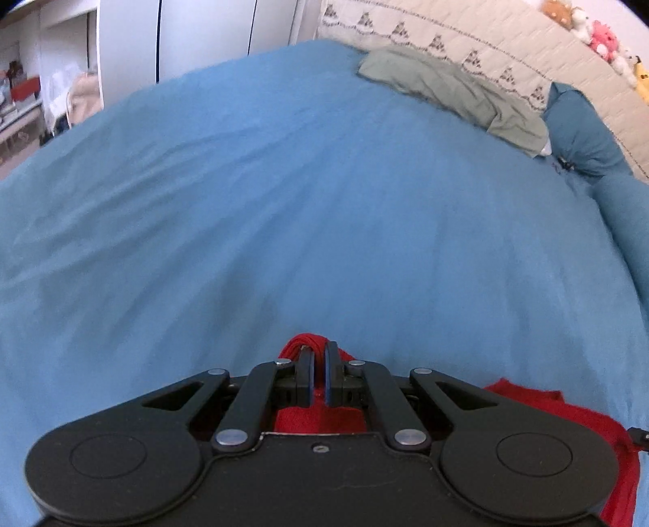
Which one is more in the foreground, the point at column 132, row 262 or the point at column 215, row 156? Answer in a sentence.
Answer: In the comparison between the point at column 132, row 262 and the point at column 215, row 156, the closer to the camera is the point at column 132, row 262.
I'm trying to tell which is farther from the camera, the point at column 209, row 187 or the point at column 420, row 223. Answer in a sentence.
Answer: Of the point at column 209, row 187 and the point at column 420, row 223, the camera is farther from the point at column 420, row 223.
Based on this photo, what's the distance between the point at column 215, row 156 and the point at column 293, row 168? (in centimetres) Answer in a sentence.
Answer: The estimated distance from the point at column 293, row 168 to the point at column 215, row 156 is 10 centimetres.
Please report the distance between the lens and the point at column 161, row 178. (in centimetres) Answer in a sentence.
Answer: Measured from the camera, the point at column 161, row 178 is 28 centimetres away.
